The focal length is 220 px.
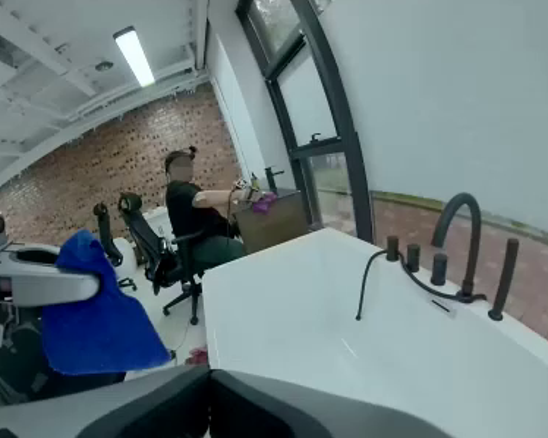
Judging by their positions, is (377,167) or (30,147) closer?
(377,167)

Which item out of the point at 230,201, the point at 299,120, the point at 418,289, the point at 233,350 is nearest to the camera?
the point at 418,289

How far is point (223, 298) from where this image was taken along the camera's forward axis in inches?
37.79

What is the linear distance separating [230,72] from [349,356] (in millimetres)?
2434

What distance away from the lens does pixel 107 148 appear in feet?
9.020

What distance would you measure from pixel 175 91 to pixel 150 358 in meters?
3.681

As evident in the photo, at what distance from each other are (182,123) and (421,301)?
3.434 m

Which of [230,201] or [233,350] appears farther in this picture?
[230,201]

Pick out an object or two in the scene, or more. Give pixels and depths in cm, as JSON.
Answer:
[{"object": "cloth", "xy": [100, 323], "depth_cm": 13.2}]

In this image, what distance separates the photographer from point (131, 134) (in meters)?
2.835

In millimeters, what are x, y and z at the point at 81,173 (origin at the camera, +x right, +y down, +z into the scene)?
(-2908, -854, 2662)

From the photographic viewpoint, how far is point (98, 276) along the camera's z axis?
0.470 feet

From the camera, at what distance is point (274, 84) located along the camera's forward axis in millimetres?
2000

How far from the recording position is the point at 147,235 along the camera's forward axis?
4.835 feet

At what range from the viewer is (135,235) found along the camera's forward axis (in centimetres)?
144.0

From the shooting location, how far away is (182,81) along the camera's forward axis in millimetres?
2849

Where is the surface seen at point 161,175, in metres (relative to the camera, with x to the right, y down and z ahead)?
(-1.635, -0.712, 3.059)

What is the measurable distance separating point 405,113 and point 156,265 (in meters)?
1.794
